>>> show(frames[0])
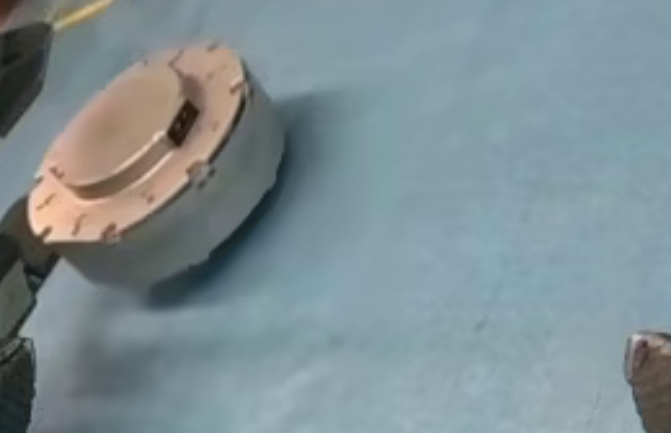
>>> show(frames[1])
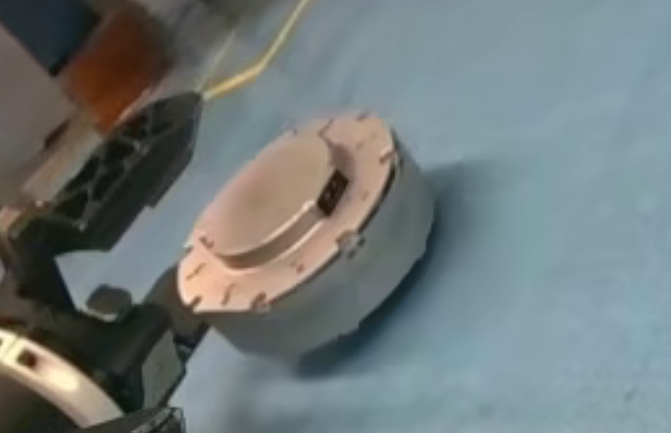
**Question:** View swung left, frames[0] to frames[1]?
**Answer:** yes

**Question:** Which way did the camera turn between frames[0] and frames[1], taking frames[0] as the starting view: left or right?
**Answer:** left

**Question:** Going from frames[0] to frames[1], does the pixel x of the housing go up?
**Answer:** yes

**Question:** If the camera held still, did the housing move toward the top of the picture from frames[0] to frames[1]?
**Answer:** no

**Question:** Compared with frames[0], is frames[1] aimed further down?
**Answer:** no

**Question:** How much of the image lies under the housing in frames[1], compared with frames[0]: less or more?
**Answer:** less

